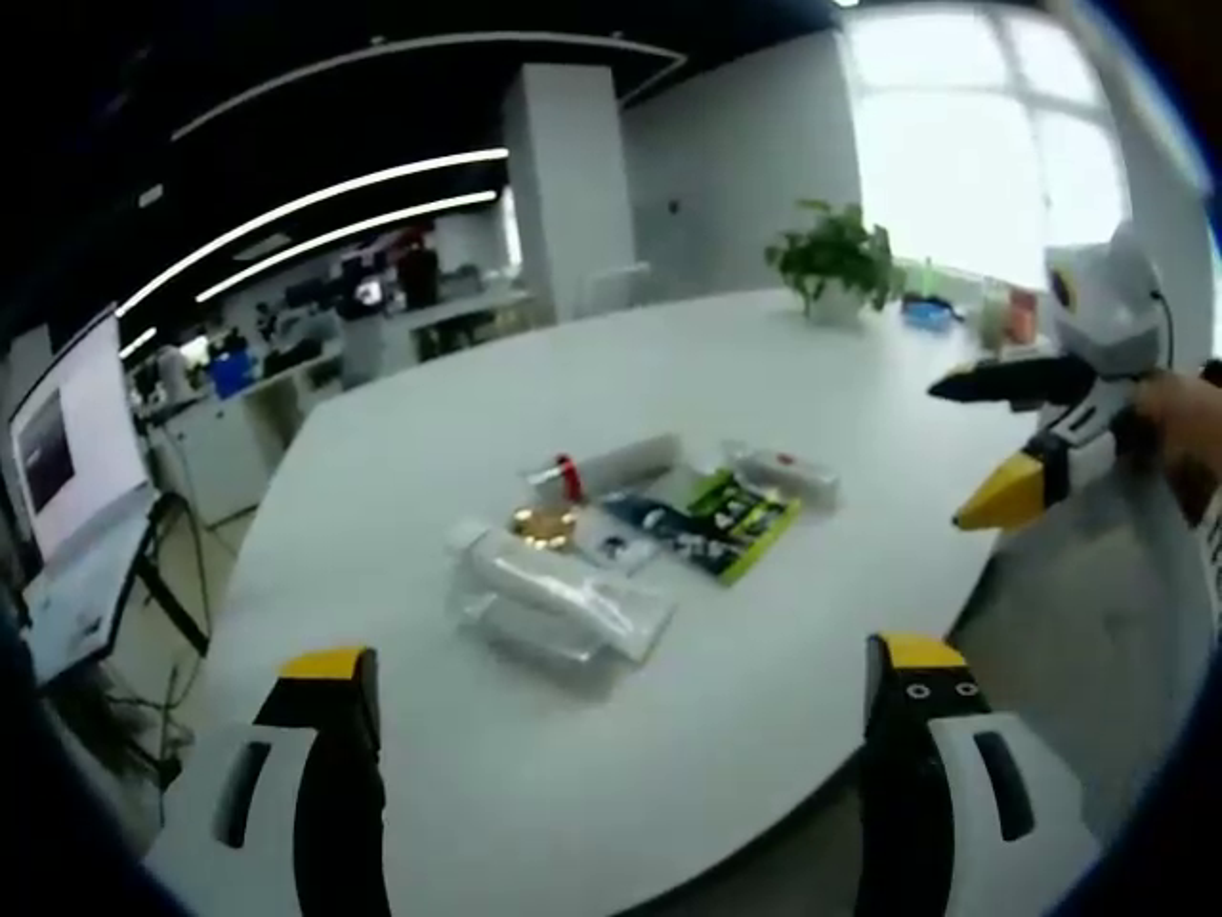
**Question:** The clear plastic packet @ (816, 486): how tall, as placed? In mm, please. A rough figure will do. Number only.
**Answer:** 32

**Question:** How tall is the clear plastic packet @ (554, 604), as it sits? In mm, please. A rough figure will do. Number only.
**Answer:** 31

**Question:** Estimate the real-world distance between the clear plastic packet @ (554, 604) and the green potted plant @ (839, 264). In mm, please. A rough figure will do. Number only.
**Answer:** 989

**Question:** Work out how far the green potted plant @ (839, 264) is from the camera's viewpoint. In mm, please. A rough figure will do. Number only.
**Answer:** 815

